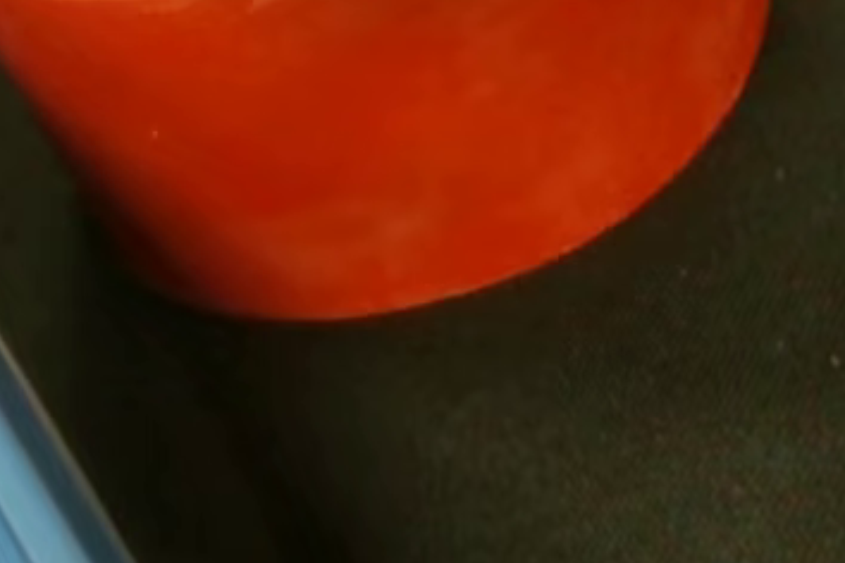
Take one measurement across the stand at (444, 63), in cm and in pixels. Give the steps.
Actual size ≈ 8.4 cm
Endpoints: (13, 75), (755, 56)
Apparent size = √((755 - 13)² + (75 - 56)²) = 742 px
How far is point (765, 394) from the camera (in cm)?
14.4
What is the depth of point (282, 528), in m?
0.15
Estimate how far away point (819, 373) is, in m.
0.14
